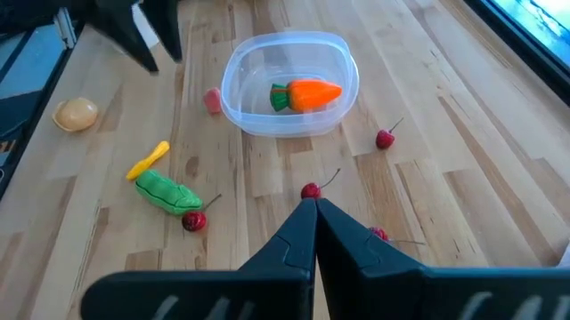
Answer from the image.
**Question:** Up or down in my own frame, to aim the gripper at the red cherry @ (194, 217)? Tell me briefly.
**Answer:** Move the gripper down.

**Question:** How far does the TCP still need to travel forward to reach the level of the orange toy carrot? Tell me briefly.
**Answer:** About 290mm along the axis.

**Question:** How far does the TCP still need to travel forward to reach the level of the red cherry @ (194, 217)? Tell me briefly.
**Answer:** About 177mm along the axis.

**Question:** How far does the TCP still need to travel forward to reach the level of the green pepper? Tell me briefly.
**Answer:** About 187mm along the axis.

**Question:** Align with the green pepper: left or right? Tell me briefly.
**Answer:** Confirmed: left.

